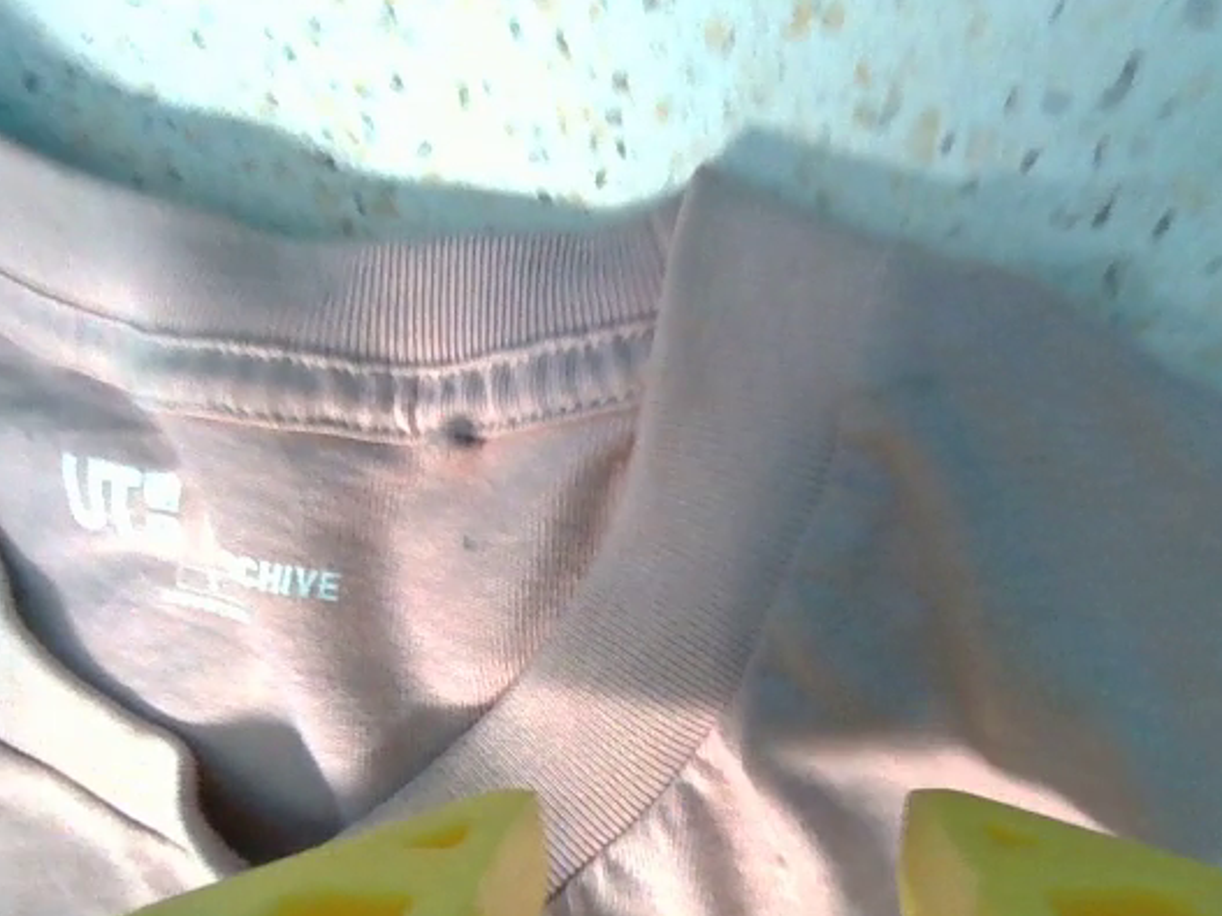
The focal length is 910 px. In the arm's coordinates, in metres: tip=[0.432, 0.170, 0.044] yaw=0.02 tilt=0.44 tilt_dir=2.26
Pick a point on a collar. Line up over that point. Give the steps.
Collar: pixel (662, 629)
Going straight down, the gripper lands at: (762, 765)
Offset right in the picture ≈ -0.013 m
Offset up in the picture ≈ 0.016 m
Picture right, in the arm's axes = (cos(yaw), sin(yaw)) = (cos(0.02), sin(0.02)) = (1.000, 0.020)
Picture up, in the arm's axes = (-sin(yaw), cos(yaw)) = (-0.020, 1.000)
Move = offset right × picture right + offset up × picture up = -0.013 × (1.000, 0.020) + 0.016 × (-0.020, 1.000) = (-0.013, 0.016) m
Goal = tip + move = (0.432, 0.170) + (-0.013, 0.016) = (0.419, 0.186) m
Length of the move = √((-0.013)² + 0.016²) = 0.021 m
Already lined up (within 0.02 m)? 0.021 ≥ 0.02, so no
